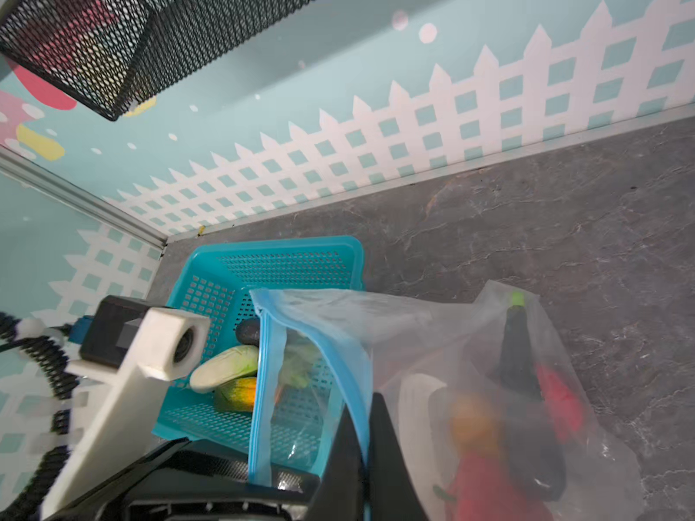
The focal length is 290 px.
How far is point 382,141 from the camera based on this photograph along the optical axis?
492 millimetres

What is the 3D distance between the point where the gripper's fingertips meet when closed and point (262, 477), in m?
0.102

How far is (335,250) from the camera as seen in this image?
1.330ft

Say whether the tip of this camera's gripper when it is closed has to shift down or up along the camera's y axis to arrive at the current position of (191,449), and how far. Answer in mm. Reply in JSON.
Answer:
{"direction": "down", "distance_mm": 55}

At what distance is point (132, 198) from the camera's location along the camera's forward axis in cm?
71.6

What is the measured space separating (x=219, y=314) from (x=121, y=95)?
374 mm

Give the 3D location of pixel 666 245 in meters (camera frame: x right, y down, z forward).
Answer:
(0.364, -0.016, 0.307)

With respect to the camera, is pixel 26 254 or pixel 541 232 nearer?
pixel 541 232

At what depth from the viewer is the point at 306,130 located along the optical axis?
0.490 m

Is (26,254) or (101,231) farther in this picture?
(101,231)

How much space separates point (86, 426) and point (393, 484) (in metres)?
0.169

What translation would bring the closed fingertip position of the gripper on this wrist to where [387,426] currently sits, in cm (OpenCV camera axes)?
(0.5, -0.6, -1.8)

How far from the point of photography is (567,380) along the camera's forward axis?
0.300 meters

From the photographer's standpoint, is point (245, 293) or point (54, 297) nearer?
point (245, 293)

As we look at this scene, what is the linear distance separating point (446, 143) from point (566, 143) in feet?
0.591

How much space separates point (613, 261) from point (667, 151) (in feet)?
0.530

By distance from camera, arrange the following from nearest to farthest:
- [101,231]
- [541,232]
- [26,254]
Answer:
[541,232] → [26,254] → [101,231]

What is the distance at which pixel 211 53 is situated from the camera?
0.733 feet

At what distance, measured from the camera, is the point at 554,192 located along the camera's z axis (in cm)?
38.8

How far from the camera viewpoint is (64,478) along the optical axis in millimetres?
135

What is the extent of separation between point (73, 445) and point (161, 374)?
5.2cm

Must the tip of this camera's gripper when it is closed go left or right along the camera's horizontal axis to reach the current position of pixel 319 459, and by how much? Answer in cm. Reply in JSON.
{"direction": "left", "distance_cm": 2.1}

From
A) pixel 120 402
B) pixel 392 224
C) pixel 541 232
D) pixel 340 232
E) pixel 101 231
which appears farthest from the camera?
pixel 101 231

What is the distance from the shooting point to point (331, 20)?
347 millimetres

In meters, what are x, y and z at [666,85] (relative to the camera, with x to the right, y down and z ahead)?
(0.428, -0.219, 0.354)

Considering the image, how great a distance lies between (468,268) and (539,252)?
91 millimetres

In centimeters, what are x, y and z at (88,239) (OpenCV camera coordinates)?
(-60.6, -4.7, 72.6)
